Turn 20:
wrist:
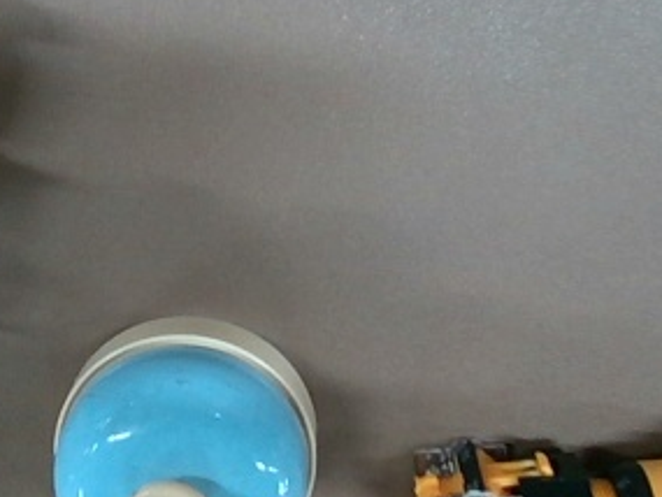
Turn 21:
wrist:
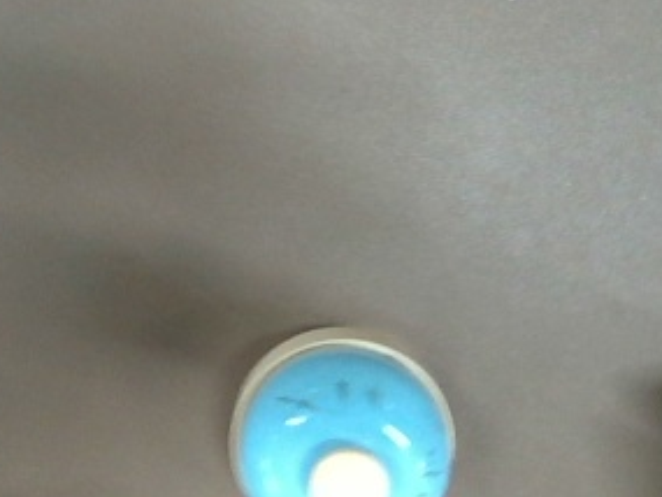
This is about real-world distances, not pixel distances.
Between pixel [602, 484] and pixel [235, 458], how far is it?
11.3 cm or so.
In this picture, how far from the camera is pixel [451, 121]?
25.9 cm from the camera.
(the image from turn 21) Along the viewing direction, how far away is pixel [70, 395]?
Approximately 26.8 cm.
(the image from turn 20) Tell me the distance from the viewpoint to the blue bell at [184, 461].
Roughly 18.9 cm from the viewpoint.
